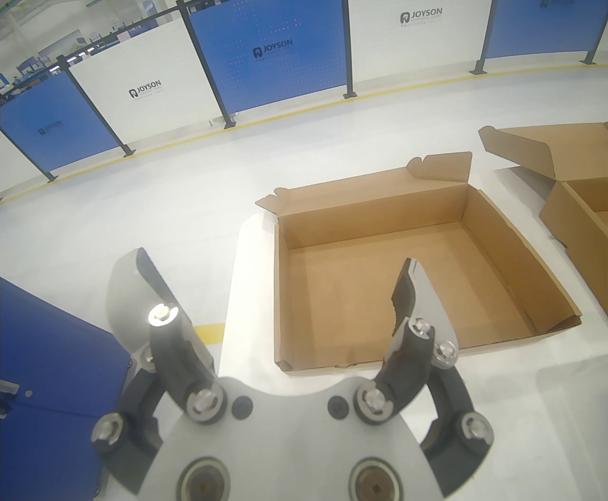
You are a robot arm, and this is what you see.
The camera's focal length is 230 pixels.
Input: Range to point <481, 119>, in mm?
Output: 1837mm.
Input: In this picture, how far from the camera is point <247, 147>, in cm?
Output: 237.2cm.
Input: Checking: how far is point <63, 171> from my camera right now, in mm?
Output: 3331mm.
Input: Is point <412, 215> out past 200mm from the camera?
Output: Yes.
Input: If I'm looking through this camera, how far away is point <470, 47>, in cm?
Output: 225.5cm.
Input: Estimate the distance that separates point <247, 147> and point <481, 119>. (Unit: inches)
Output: 85.6in.
